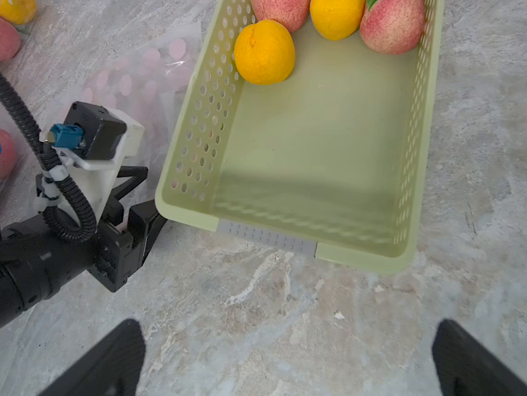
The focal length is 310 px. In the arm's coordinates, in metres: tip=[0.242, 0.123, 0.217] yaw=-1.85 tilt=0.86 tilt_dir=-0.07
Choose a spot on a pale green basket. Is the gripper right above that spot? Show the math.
Pale green basket: at (296, 164)
Spot straight below the gripper: (345, 305)
Offset right in the picture ≈ -0.044 m
Offset up in the picture ≈ 0.133 m
Picture right, in the arm's axes = (cos(yaw), sin(yaw)) = (cos(-1.85), sin(-1.85)) = (-0.276, -0.961)
Picture up, in the arm's axes = (-sin(yaw), cos(yaw)) = (0.961, -0.276)
Move = offset right * picture right + offset up * picture up = -0.044 * (-0.276, -0.961) + 0.133 * (0.961, -0.276) = (0.140, 0.006) m
Target = tip + move = (0.242, 0.123) + (0.140, 0.006) = (0.382, 0.129) m
Length of the move = sqrt(0.140^2 + 0.006^2) = 0.140 m
Lined up (within 0.02 m)? 0.140 >= 0.02, so no
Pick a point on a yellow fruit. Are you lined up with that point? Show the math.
Yellow fruit: at (263, 47)
Spot straight below the gripper: (345, 305)
Offset right in the picture ≈ -0.067 m
Offset up in the picture ≈ 0.234 m
Picture right, in the arm's axes = (cos(yaw), sin(yaw)) = (cos(-1.85), sin(-1.85)) = (-0.276, -0.961)
Picture up, in the arm's axes = (-sin(yaw), cos(yaw)) = (0.961, -0.276)
Move = offset right * picture right + offset up * picture up = -0.067 * (-0.276, -0.961) + 0.234 * (0.961, -0.276) = (0.243, 0.000) m
Target = tip + move = (0.242, 0.123) + (0.243, 0.000) = (0.485, 0.123) m
Length of the move = sqrt(0.243^2 + 0.000^2) = 0.243 m
Lined up (within 0.02 m)? 0.243 >= 0.02, so no
